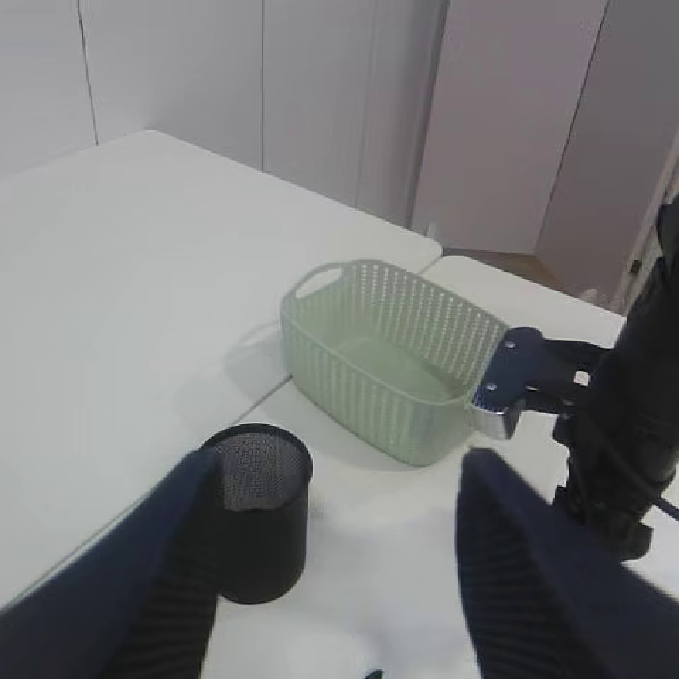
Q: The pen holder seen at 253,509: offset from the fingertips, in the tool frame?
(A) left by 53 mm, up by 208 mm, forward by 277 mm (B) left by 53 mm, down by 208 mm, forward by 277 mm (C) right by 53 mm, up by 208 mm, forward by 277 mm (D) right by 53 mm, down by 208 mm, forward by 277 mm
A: (B) left by 53 mm, down by 208 mm, forward by 277 mm
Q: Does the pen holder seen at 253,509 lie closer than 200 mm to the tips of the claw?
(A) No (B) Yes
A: (A) No
